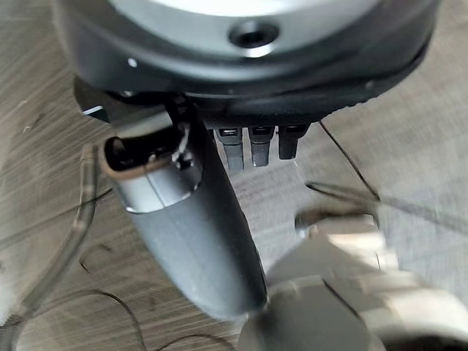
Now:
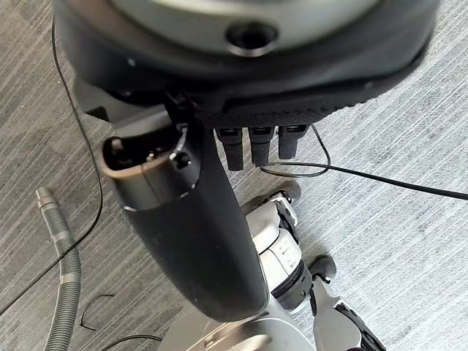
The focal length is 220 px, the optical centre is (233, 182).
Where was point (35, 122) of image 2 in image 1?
hidden
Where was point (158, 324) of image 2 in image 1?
[134, 289]
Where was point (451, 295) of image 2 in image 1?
out of view
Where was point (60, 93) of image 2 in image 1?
hidden
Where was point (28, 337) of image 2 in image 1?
[36, 253]
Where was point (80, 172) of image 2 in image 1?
hidden
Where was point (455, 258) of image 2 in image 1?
out of view
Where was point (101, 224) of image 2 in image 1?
hidden
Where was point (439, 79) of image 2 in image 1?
out of view
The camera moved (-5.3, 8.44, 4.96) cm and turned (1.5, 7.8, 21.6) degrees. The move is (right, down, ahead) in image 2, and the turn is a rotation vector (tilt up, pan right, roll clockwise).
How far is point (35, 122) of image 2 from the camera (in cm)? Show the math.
In image 1: hidden, so can't triangulate
Depth ≈ 67.3 cm
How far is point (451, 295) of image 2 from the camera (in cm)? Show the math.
In image 1: out of view, so can't triangulate
Depth ≈ 60.5 cm
